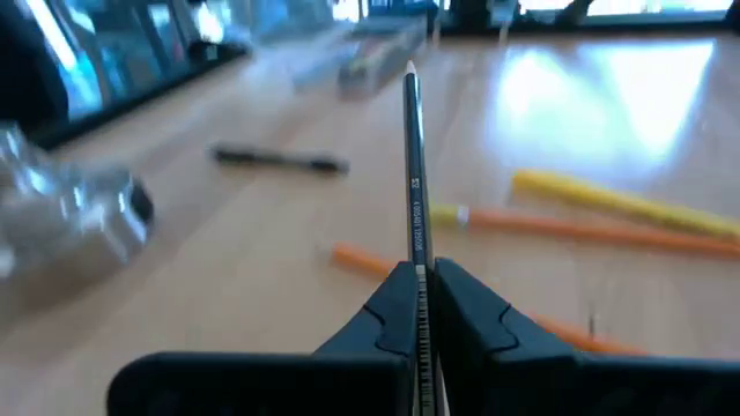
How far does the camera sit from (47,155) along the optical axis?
0.394 metres

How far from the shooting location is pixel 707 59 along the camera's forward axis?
19.57 inches

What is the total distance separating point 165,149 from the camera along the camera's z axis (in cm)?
38.7

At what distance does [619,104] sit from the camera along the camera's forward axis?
1.310 feet

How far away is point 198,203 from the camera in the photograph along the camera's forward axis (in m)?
0.298

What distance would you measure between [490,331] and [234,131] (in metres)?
0.408

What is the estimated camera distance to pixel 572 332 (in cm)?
18.0

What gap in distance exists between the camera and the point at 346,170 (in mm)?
325

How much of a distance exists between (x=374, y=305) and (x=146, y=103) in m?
0.557

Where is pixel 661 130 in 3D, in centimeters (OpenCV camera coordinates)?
(26.8, -7.6, 34.4)

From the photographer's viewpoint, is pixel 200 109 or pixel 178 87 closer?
pixel 200 109

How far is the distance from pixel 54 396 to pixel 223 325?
7.7 cm

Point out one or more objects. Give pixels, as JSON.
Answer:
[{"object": "dark pencil", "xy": [413, 162]}]

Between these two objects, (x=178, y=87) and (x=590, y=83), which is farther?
(x=178, y=87)

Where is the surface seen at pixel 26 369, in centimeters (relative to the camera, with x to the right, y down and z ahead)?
(-17.2, 7.8, 18.5)

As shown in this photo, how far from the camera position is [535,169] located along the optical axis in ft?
0.994

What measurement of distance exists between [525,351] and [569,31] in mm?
730

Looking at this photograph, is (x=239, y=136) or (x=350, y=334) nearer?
(x=350, y=334)
